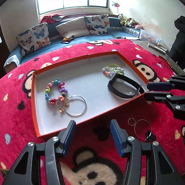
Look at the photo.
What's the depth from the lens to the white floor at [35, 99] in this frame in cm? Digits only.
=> 18.0
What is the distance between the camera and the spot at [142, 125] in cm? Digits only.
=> 16.7
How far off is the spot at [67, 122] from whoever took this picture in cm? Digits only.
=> 16.8
